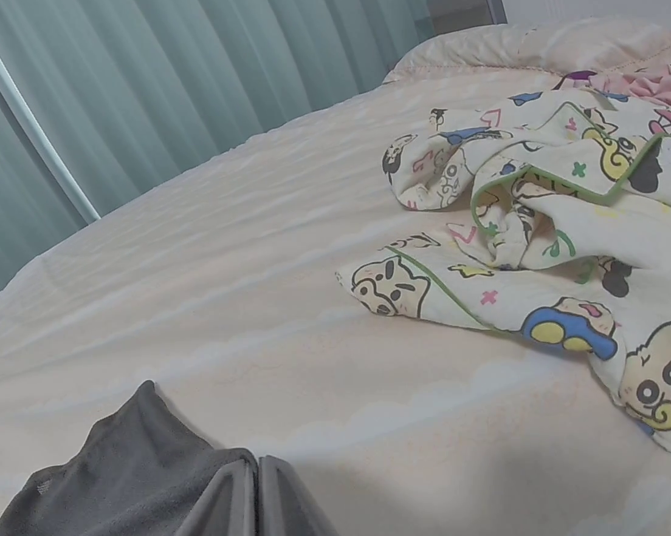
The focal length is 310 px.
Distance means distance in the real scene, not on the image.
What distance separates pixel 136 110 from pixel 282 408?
4.432 feet

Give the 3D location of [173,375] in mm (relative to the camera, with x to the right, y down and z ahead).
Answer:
(-105, 72, 182)

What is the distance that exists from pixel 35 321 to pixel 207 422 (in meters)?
0.455

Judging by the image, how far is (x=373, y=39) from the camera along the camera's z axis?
46.94 inches

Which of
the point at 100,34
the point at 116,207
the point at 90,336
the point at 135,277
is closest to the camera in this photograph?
the point at 90,336

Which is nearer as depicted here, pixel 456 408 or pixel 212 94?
pixel 456 408

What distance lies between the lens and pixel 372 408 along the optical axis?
13.7cm

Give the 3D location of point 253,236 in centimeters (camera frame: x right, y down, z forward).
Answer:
(-8.4, -3.4, 32.2)

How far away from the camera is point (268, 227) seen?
32.6 centimetres

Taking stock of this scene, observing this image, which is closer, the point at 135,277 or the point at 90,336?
the point at 90,336

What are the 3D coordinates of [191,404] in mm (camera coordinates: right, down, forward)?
(-81, 80, 159)

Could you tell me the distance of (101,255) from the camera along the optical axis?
0.492 meters

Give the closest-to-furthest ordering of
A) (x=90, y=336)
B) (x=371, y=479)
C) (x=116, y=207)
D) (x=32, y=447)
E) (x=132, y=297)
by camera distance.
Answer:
1. (x=371, y=479)
2. (x=32, y=447)
3. (x=90, y=336)
4. (x=132, y=297)
5. (x=116, y=207)

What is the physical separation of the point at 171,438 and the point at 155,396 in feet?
0.145

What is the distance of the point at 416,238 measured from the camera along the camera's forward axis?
0.223m

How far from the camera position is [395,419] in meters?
0.130

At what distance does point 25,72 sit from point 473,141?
1.592 meters

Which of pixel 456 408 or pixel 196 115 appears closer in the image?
pixel 456 408

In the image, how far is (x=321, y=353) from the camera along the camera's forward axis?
0.561 feet

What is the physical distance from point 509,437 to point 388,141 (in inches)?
16.14

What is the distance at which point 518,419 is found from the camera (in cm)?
11.6

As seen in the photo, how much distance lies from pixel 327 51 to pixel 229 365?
1332 millimetres

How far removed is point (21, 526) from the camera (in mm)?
79
